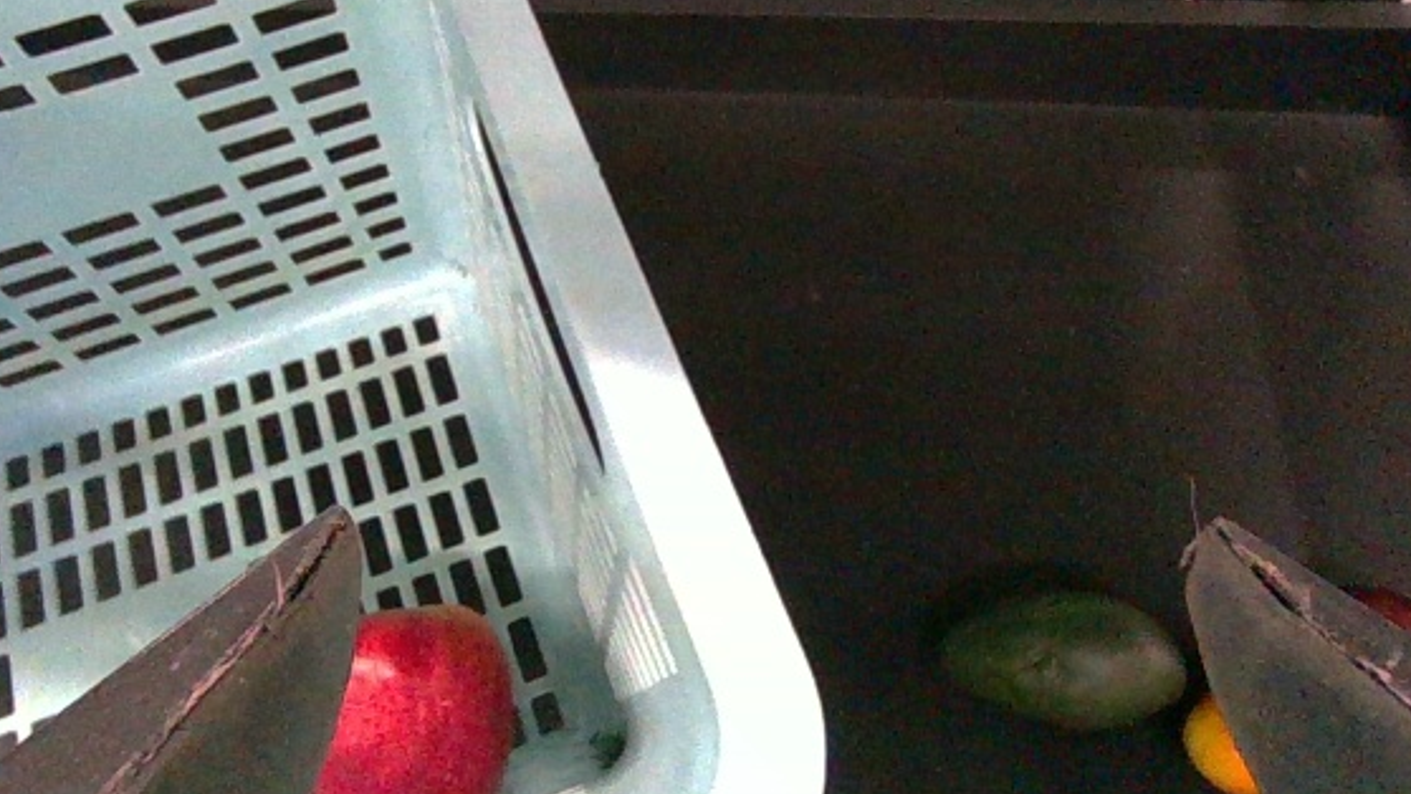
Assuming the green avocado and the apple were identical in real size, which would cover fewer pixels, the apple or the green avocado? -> the green avocado
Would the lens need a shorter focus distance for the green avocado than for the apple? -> no
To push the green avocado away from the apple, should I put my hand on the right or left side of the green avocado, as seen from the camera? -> left
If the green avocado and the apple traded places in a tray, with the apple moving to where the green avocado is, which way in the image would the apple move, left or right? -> right
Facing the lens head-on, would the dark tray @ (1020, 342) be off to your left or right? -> left
